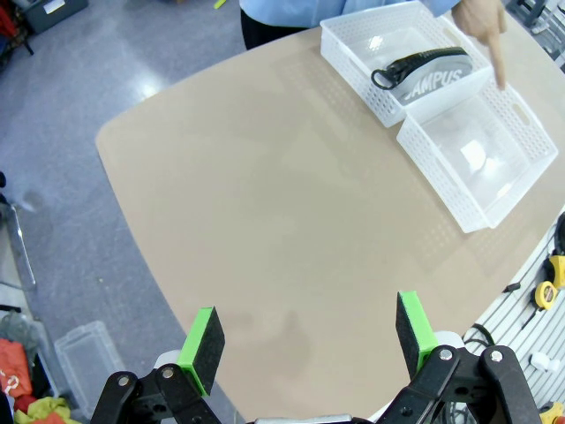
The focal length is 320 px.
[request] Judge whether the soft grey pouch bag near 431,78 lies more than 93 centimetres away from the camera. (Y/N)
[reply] N
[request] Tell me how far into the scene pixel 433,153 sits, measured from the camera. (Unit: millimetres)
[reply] Roughly 423 millimetres from the viewpoint.
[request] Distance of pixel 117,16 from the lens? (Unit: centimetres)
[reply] Close to 174.8 centimetres.
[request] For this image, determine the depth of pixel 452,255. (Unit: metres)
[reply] It's 0.448 metres away.
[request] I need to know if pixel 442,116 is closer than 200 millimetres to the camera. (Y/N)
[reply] N
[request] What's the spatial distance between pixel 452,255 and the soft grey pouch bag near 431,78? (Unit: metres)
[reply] They're about 0.312 metres apart.
